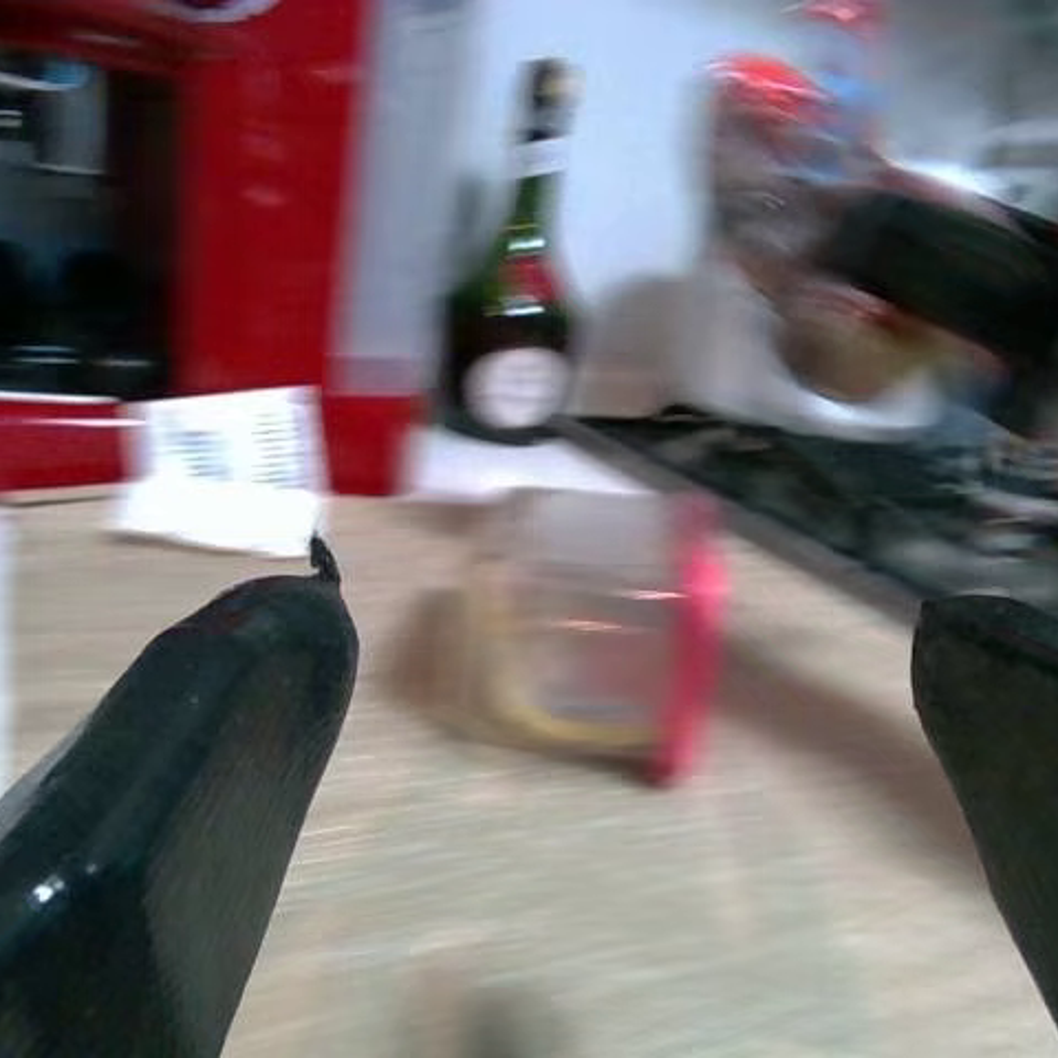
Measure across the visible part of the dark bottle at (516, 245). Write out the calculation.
Real size ≈ 23.9 cm
Edges: (501, 442), (530, 64)
Size in pixels = sqrt((530 - 501)^2 + (442 - 64)^2) = 379 px
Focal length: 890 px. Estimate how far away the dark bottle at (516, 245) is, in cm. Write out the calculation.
Distance = focal length * real size / size in pixels = 890 * 23.9 / 379 = 56.1 cm
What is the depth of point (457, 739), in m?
0.235
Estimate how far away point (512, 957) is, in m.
0.168
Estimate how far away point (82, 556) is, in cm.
31.6
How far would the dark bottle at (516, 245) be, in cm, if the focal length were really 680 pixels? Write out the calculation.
Distance = focal length * real size / size in pixels = 680 * 23.9 / 379 = 42.9 cm
